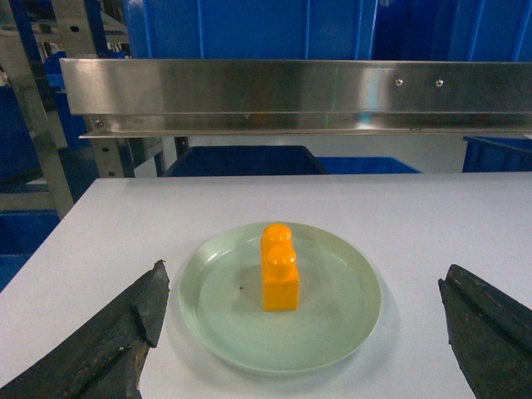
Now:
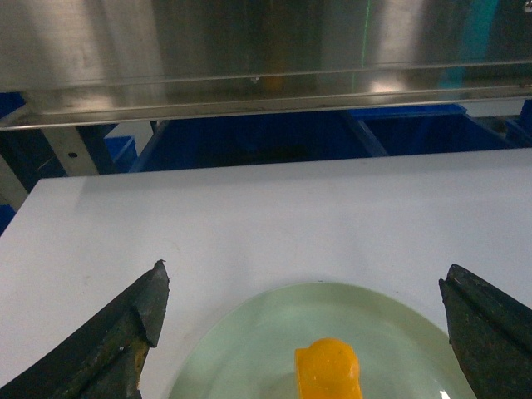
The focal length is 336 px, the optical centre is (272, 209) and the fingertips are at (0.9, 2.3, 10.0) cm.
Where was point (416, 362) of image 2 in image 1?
[336, 264]
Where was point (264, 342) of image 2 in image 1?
[245, 250]
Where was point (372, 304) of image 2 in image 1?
[311, 234]
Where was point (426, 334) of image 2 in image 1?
[343, 249]
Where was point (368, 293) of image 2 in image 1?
[309, 228]
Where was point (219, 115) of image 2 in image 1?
[224, 135]
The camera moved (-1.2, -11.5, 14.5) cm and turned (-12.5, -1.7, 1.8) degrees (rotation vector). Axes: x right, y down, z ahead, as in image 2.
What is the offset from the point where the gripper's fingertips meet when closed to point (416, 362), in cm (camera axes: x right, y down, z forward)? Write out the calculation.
In image 1: (336, 264)
Lens distortion: small
Corrected for the turn = (336, 264) rotated by (12.5, 1.7, -1.8) degrees = (346, 188)
Shift in y = 188 - 362 = -174 px
Pixels from centre = 188 - 209 = -21 px
Depth = (focal length * move down - pixels from centre * move ahead) / shift = (336 * (-11.5) - (-21) * 14.5) / (-174) = (-3864 - (-304.5)) / (-174) = -3559.5 / (-174) = 20.5 cm
Right of the camera: about 8.9 cm
Down from the camera: about 9.5 cm
Offset = (right, down, depth) - fingertips = (8.9, 9.5, 20.5) - (0.9, 2.3, 10.0) = (8.0, 7.2, 10.5) cm
Between the fingers? no
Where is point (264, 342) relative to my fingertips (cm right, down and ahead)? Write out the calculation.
In image 1: (245, 250)
Lens distortion: small
Corrected for the turn = (245, 250) rotated by (12.5, 1.7, -1.8) degrees = (255, 177)
Shift in y = 177 - 342 = -165 px
Pixels from centre = 177 - 209 = -32 px
Depth = (focal length * move down - pixels from centre * move ahead) / shift = (336 * (-11.5) - (-32) * 14.5) / (-165) = (-3864 - (-464)) / (-165) = -3400 / (-165) = 20.6 cm
Right of the camera: about -0.4 cm
Down from the camera: about 8.3 cm
Offset = (right, down, depth) - fingertips = (-0.4, 8.3, 20.6) - (0.9, 2.3, 10.0) = (-1.3, 6.0, 10.6) cm
Between the fingers? no
